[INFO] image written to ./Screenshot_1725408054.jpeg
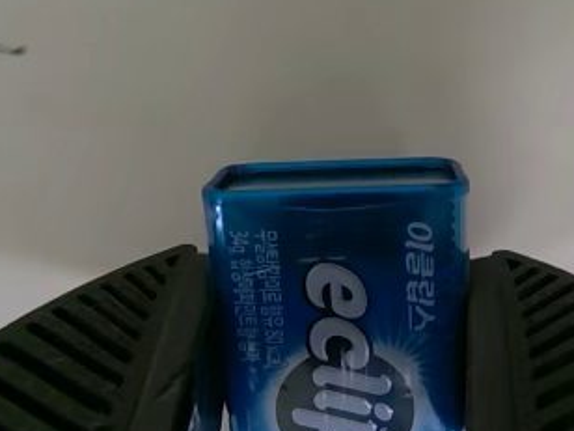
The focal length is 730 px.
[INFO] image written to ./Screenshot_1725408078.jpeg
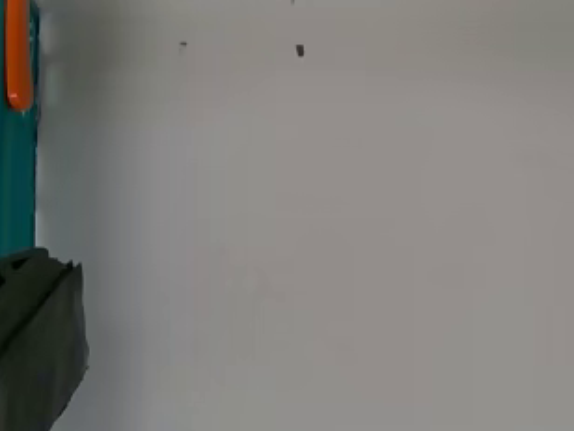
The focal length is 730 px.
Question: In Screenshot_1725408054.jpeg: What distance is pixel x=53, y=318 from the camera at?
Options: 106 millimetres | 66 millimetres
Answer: 106 millimetres

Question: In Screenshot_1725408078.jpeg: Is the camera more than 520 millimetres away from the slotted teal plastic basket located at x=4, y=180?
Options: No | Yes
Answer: No

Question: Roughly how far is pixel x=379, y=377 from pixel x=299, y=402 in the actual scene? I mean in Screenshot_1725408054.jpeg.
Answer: 13 millimetres

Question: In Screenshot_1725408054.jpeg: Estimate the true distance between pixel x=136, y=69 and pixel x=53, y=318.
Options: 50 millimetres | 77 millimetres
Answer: 50 millimetres

